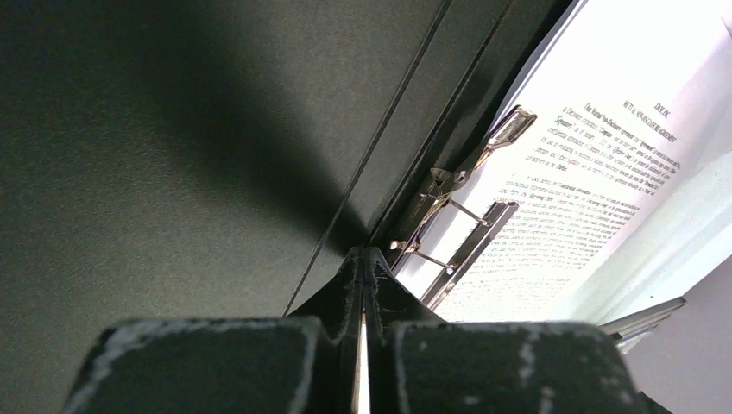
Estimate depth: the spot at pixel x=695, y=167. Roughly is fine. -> 10 inches
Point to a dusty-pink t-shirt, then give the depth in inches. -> I can't tell, because I don't see any dusty-pink t-shirt.
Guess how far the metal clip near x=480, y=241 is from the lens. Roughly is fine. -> 7 inches
